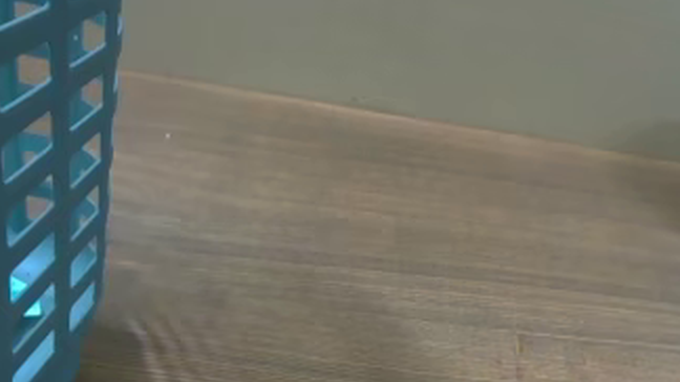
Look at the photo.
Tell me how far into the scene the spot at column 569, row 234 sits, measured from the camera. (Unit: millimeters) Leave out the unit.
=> 481
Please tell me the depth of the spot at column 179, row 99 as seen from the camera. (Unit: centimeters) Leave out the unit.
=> 60.8
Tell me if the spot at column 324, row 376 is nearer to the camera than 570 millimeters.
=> Yep
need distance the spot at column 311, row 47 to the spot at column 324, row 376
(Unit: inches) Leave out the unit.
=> 13.9
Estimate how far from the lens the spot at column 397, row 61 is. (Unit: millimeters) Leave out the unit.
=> 613
